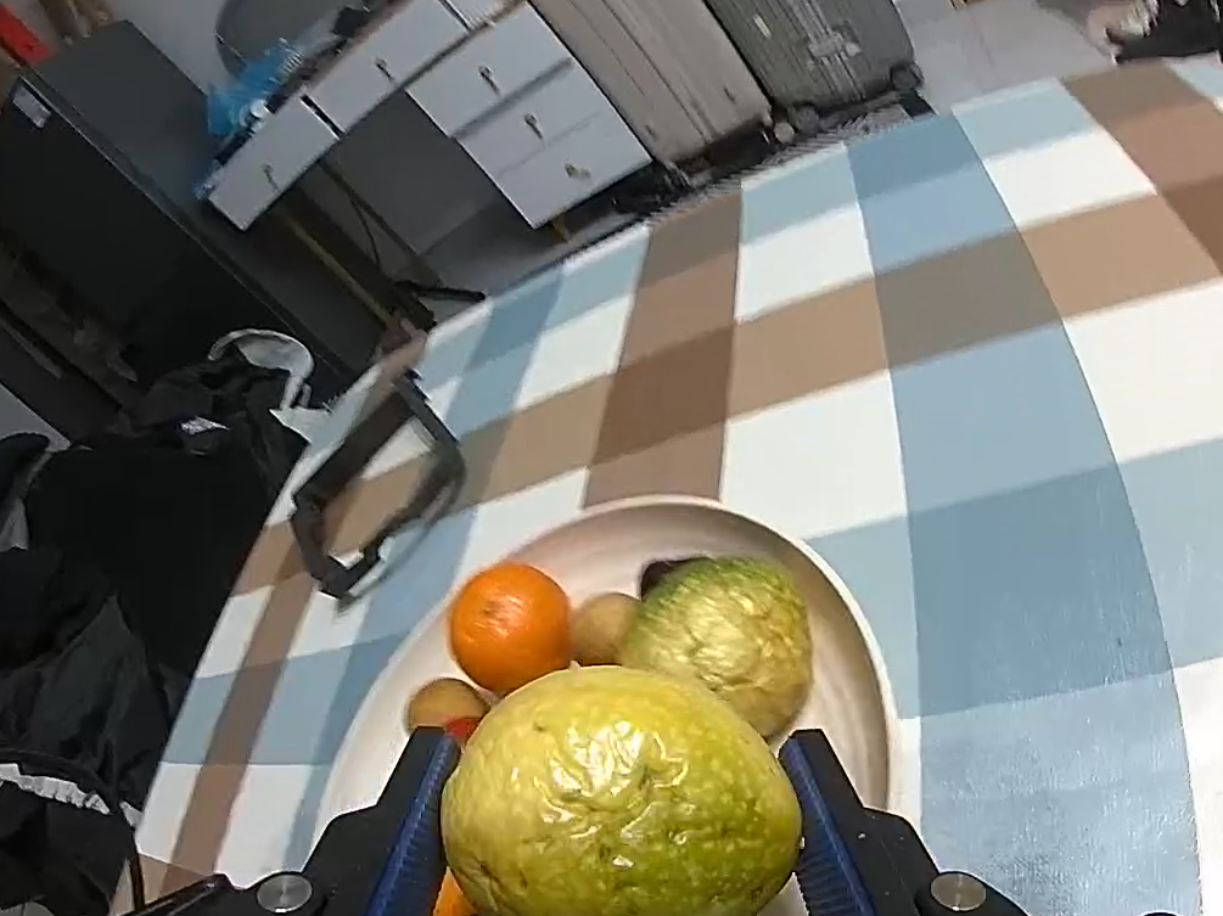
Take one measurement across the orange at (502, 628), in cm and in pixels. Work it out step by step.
Actual size ≈ 4.2 cm
Endpoints: (453, 651), (567, 599)
Size in the image = √((567 − 453)² + (651 − 599)²) = 125 px
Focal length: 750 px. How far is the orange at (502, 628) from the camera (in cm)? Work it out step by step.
Depth = focal length × actual size / size in the image = 750 × 4.2 / 125 = 25.2 cm
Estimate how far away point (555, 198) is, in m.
1.788
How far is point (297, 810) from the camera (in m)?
0.314
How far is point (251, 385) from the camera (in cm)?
99.1
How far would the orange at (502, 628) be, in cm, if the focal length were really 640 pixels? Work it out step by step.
Depth = focal length × actual size / size in the image = 640 × 4.2 / 125 = 21.5 cm
